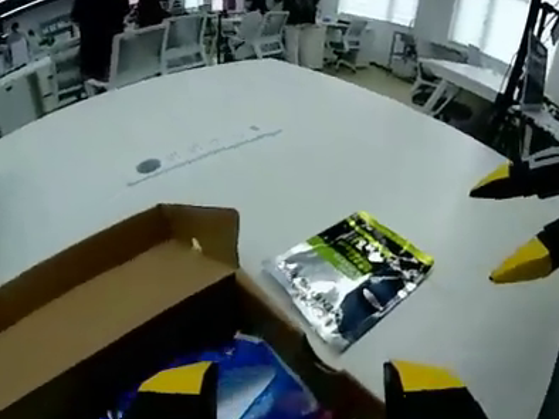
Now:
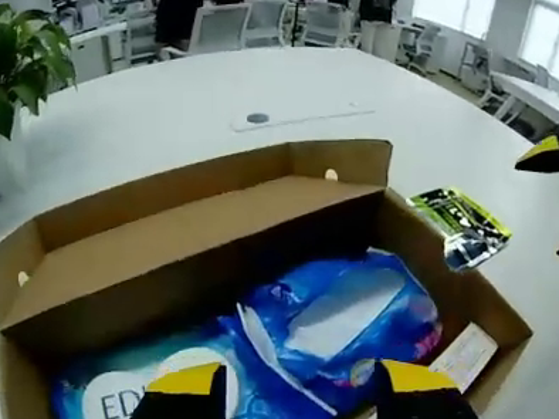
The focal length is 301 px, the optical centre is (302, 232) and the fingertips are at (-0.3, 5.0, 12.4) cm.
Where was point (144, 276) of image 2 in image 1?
[41, 387]
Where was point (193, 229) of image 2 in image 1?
[79, 327]
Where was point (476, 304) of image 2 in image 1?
[356, 402]
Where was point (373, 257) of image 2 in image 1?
[241, 346]
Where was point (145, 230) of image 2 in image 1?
[48, 322]
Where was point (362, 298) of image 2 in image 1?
[227, 399]
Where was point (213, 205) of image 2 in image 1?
[103, 286]
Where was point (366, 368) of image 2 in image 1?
out of view
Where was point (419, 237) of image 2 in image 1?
[283, 326]
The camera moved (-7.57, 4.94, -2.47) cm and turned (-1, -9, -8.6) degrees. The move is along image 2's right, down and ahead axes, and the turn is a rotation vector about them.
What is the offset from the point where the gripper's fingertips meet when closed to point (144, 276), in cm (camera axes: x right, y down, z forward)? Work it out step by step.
Same point in image 1: (41, 387)
Lens distortion: too large to triangulate
Depth ~ 14.7 cm
Right of the camera ~ -8.7 cm
Down from the camera ~ 2.4 cm
From the fingertips = (right, down, depth) - fingertips = (-8.7, 2.4, 14.7) - (-0.3, 5.0, 12.4) = (-8.4, -2.6, 2.3) cm
Between the fingers? no
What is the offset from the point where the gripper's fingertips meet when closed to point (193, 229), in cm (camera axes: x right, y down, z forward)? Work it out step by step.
Same point in image 1: (79, 327)
Lens distortion: too large to triangulate
Depth ~ 20.8 cm
Right of the camera ~ -7.9 cm
Down from the camera ~ -0.3 cm
From the fingertips = (right, down, depth) - fingertips = (-7.9, -0.3, 20.8) - (-0.3, 5.0, 12.4) = (-7.6, -5.3, 8.4) cm
Between the fingers? no
